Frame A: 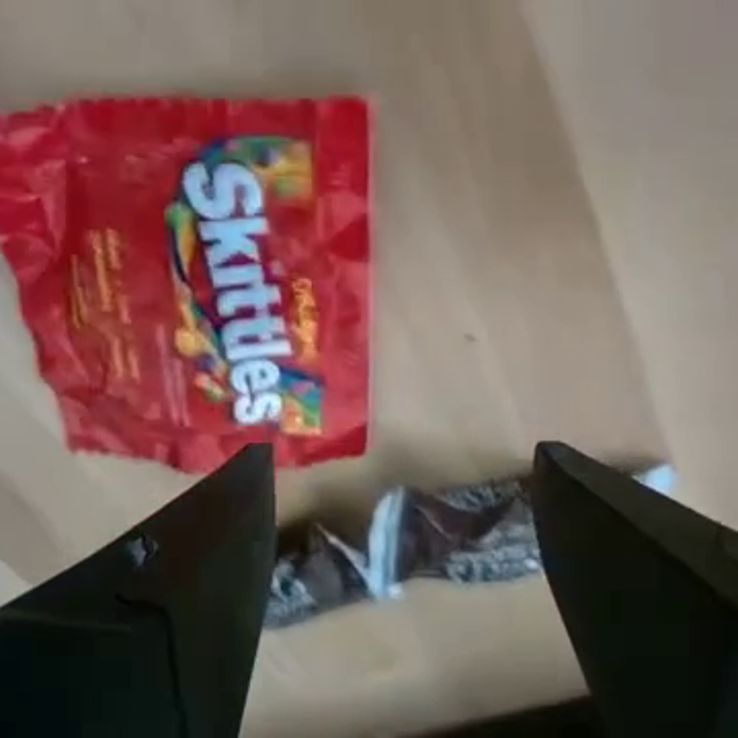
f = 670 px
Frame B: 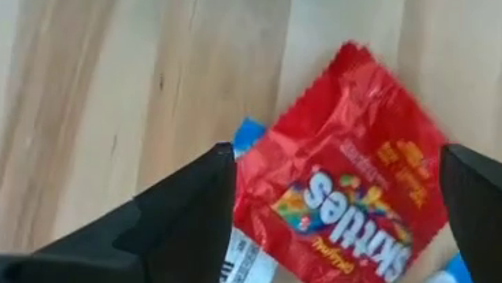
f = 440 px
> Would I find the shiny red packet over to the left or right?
right
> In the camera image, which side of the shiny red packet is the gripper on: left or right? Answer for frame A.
right
